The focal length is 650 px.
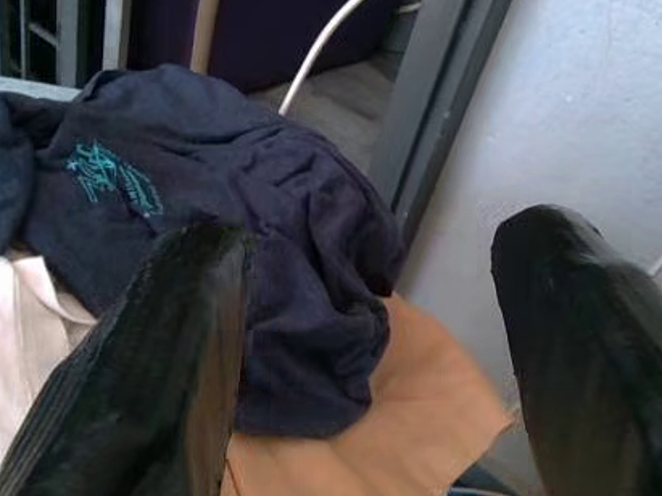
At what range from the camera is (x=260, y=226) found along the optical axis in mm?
275

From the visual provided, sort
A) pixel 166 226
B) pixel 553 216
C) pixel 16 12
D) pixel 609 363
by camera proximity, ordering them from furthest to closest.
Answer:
1. pixel 16 12
2. pixel 166 226
3. pixel 553 216
4. pixel 609 363

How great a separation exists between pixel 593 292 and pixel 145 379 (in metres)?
0.05

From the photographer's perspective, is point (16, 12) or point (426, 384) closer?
point (426, 384)

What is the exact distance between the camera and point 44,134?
0.28m

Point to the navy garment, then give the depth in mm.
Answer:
(176, 186), 289 mm

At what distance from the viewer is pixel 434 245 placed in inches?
36.39

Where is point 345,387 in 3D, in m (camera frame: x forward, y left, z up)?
(0.282, -0.006, -0.058)

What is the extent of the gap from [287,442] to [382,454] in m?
0.05

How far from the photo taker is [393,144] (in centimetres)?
81.8

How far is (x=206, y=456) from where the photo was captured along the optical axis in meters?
0.07

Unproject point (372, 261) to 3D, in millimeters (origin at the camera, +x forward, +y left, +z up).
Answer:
(318, -20, -6)

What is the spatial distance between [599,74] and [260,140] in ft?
1.68

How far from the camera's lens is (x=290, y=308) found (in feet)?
0.87

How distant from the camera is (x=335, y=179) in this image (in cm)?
30.3

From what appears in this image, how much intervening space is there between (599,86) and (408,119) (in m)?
0.22

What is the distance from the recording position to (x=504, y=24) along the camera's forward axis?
731 millimetres

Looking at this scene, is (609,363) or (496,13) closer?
(609,363)
